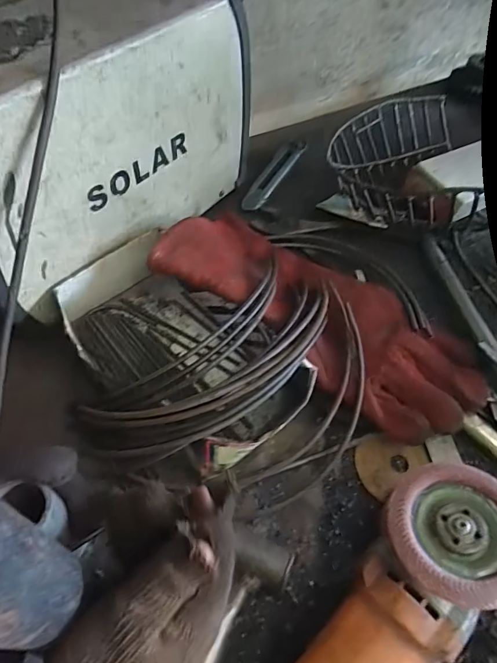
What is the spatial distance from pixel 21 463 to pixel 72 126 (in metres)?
0.248

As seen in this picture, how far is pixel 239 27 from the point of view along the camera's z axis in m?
0.427

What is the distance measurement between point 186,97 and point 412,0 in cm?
49.3

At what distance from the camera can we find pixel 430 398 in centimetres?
38.6

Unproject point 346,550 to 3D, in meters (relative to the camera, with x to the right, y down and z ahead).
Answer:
(0.078, 0.174, 0.347)

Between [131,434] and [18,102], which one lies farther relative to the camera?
[131,434]

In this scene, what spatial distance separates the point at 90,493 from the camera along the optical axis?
12.24 inches

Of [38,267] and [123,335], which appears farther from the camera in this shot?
[123,335]

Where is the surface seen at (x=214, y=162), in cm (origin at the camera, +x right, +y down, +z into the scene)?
(-3.9, -19.5, 50.4)

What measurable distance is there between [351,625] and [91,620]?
0.151 metres

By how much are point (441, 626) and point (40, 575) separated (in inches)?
8.87

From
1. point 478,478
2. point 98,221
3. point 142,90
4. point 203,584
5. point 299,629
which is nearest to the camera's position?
point 203,584

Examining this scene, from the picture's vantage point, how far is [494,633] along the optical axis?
0.317m

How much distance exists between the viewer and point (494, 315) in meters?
0.478

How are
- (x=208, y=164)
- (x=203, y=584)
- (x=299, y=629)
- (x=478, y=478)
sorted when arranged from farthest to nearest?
(x=208, y=164), (x=299, y=629), (x=478, y=478), (x=203, y=584)

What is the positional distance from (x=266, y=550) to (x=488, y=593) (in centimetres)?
14.6

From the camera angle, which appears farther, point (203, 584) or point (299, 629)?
point (299, 629)

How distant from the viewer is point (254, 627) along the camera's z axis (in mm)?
317

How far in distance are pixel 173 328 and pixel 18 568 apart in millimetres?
309

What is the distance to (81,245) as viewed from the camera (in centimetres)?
40.7

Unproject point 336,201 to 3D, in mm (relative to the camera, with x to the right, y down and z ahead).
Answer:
(115, -170, 573)

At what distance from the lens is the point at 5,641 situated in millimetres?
183

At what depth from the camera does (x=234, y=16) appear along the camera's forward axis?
1.348ft
